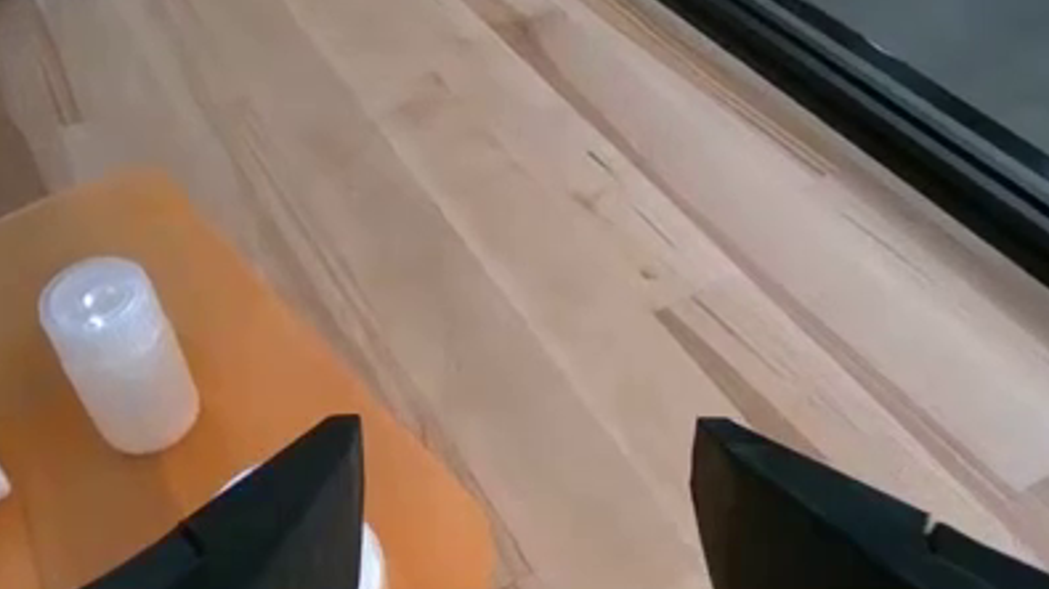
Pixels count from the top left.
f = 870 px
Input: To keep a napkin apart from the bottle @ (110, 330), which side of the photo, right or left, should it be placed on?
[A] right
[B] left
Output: A
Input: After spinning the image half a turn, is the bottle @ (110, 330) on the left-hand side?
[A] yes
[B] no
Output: B
